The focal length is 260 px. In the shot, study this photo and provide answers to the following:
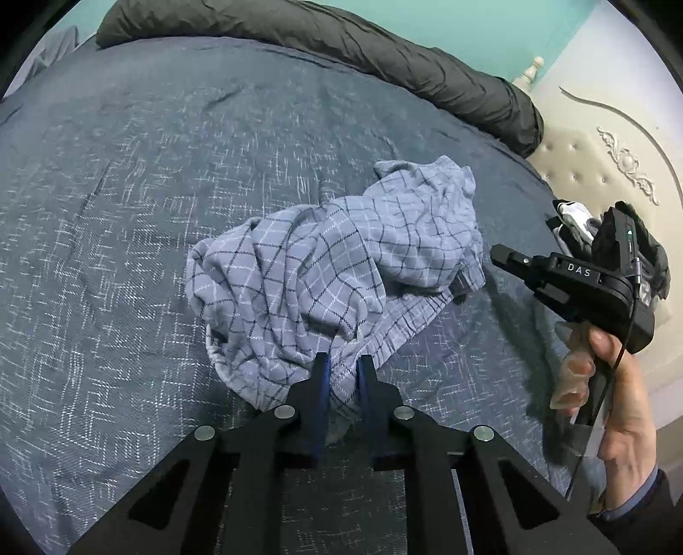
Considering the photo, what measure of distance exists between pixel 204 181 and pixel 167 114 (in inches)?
5.26

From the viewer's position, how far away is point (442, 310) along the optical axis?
0.658ft

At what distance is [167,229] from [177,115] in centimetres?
16.5

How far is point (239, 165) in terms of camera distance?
0.182 metres

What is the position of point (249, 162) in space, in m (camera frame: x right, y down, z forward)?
(-0.077, -0.104, 0.188)

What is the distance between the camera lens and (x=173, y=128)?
0.174 m

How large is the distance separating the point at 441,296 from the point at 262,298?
13.4 cm

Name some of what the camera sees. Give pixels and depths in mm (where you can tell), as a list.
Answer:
- grey duvet (342,47)
- cream headboard (598,171)
- bed (128,214): 123 mm
- shorts (342,273): 127 mm

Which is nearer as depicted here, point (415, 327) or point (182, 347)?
point (182, 347)

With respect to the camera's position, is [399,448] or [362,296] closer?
[399,448]

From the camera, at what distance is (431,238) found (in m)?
0.160

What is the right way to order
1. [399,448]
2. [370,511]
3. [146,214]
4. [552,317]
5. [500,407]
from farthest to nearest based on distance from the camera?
[552,317]
[500,407]
[146,214]
[370,511]
[399,448]

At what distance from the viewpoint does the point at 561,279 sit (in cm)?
15.8

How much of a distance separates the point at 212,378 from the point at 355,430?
0.078 meters

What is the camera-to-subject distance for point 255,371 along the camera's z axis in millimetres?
112

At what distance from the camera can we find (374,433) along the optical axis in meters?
0.069

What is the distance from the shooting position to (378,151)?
0.295 metres

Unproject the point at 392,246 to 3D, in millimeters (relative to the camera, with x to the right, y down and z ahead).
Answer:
(28, -24, 146)
